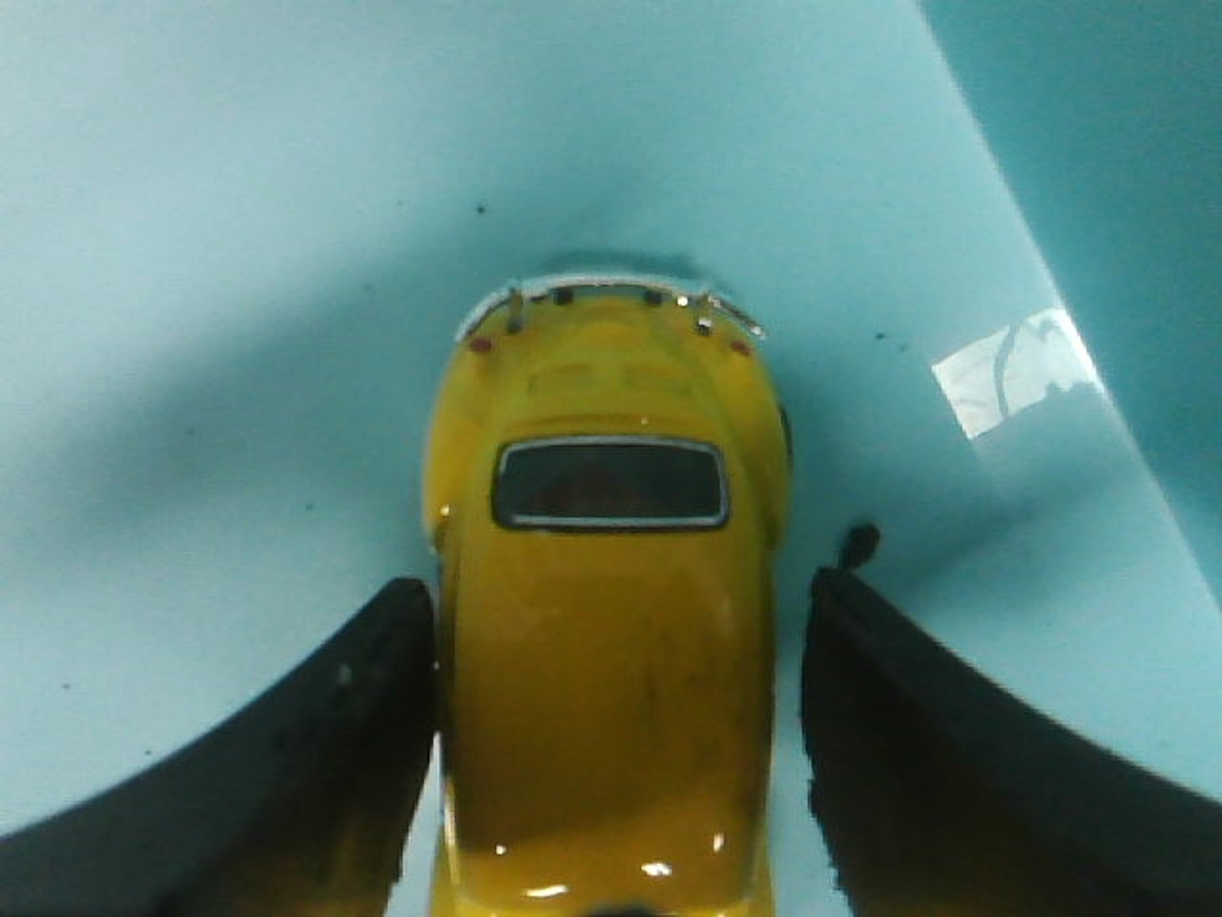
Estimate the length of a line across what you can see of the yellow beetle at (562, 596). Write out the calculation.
True size ≈ 3.7 cm
Opposite edges: (440, 596), (774, 596)
Size in pixels = 774 - 440 = 334 px
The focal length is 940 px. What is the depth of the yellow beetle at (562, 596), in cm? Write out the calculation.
Depth = focal length · true size / size in pixels = 940 · 3.7 / 334 = 10.4 cm
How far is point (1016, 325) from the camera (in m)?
0.130
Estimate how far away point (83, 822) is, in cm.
6.0
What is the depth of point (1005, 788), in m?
0.068
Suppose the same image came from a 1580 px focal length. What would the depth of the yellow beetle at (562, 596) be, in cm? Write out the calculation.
Depth = focal length · true size / size in pixels = 1580 · 3.7 / 334 = 17.5 cm
